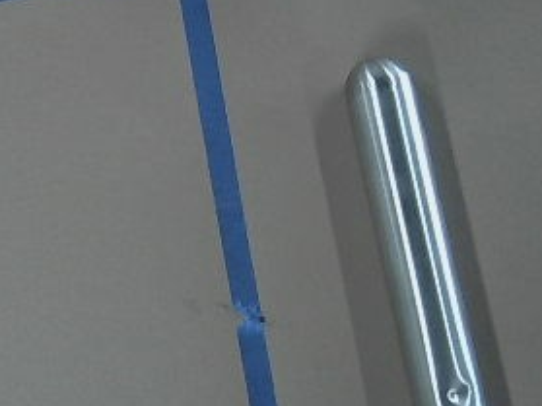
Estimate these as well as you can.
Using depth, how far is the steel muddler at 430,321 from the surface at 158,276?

9.9 centimetres

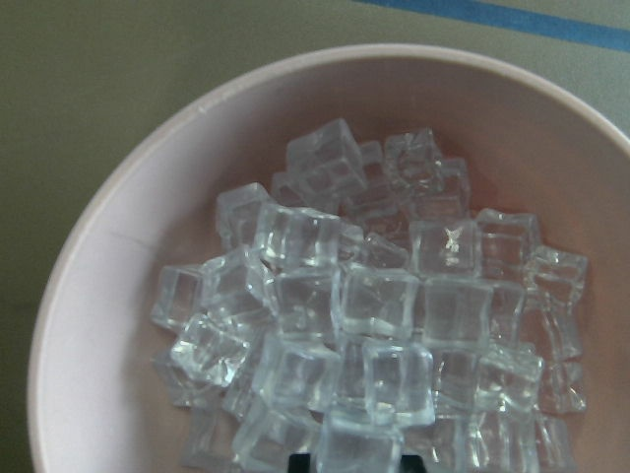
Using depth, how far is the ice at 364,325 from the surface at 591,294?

8.8 centimetres

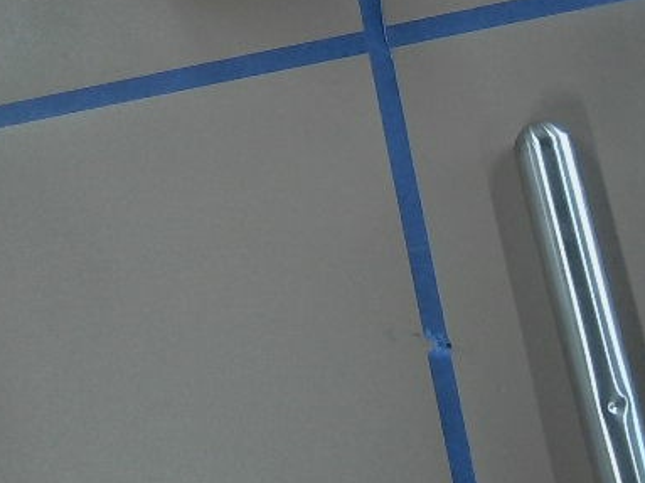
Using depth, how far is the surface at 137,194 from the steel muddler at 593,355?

20.9 centimetres

